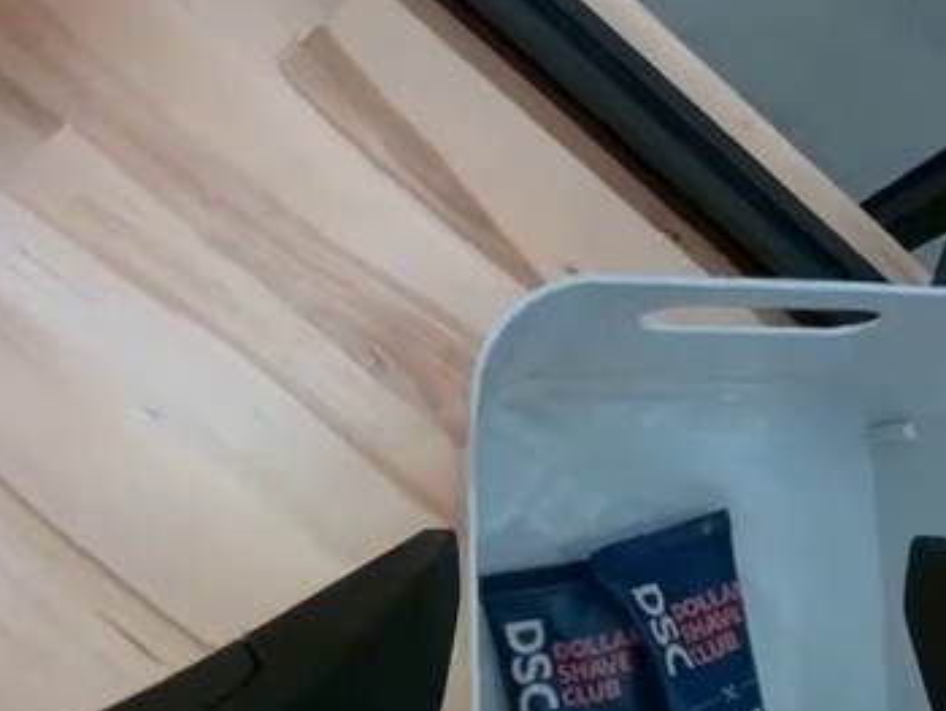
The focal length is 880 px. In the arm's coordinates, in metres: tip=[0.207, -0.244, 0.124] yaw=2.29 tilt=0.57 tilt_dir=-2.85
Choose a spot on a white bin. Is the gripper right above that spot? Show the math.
White bin: at (879, 431)
Spot straight below the gripper: (512, 566)
Gap right in the picture: about 0.107 m
Gap up in the picture: about 0.040 m
Picture right, in the arm's axes = (cos(yaw), sin(yaw)) = (cos(2.29), sin(2.29)) = (-0.659, 0.752)
Picture up, in the arm's axes = (-sin(yaw), cos(yaw)) = (-0.752, -0.659)
Move = gap right * picture right + gap up * picture up = 0.107 * (-0.659, 0.752) + 0.040 * (-0.752, -0.659) = (-0.101, 0.054) m
New position = tip + move = (0.207, -0.244) + (-0.101, 0.054) = (0.106, -0.190) m
Length of the move = sqrt((-0.101)^2 + 0.054^2) = 0.115 m
Lined up (within 0.02 m)? 0.115 >= 0.02, so no
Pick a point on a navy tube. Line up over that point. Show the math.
Navy tube: at (566, 644)
Spot straight below the gripper: (512, 566)
Gap right in the picture: about 0.013 m
Gap up in the picture: about -0.021 m
Picture right, in the arm's axes = (cos(yaw), sin(yaw)) = (cos(2.29), sin(2.29)) = (-0.659, 0.752)
Picture up, in the arm's axes = (-sin(yaw), cos(yaw)) = (-0.752, -0.659)
Move = gap right * picture right + gap up * picture up = 0.013 * (-0.659, 0.752) + (-0.021) * (-0.752, -0.659) = (0.007, 0.024) m
New position = tip + move = (0.207, -0.244) + (0.007, 0.024) = (0.214, -0.220) m
Length of the move = sqrt(0.007^2 + 0.024^2) = 0.025 m
Lined up before moving (within 0.02 m)? 0.025 >= 0.02, so no
